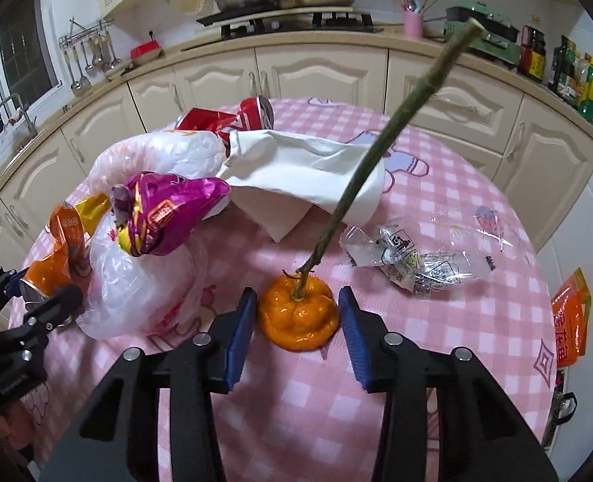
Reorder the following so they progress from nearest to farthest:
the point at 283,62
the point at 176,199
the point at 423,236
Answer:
the point at 176,199 < the point at 423,236 < the point at 283,62

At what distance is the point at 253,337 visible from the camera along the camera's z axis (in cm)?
12.0

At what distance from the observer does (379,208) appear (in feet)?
0.551

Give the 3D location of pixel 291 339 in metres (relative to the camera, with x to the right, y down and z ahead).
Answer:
(-0.002, 0.047, 0.109)

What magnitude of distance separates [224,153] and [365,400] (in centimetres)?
15.0

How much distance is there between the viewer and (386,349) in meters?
0.074

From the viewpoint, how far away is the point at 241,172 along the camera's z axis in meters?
0.121

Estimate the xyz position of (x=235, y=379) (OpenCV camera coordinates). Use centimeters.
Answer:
(-2.0, 4.6, 6.9)

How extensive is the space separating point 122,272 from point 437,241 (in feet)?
0.618

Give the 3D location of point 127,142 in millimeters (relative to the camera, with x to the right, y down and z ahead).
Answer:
(-113, -65, 123)

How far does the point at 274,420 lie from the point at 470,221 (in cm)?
18.6

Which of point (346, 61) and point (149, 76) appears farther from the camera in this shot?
point (149, 76)

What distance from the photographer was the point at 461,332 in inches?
4.17

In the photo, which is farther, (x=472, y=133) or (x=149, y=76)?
(x=149, y=76)

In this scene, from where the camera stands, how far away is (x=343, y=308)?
0.369 feet

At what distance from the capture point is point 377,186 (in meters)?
0.120

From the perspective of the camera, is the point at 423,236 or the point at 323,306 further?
the point at 423,236

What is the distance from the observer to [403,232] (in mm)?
121

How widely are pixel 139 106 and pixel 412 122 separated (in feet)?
4.168

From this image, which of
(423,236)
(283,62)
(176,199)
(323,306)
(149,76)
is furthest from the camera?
(149,76)

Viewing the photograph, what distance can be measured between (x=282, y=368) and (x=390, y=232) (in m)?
0.090

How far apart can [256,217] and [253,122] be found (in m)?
0.100

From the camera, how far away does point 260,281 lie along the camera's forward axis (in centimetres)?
14.1
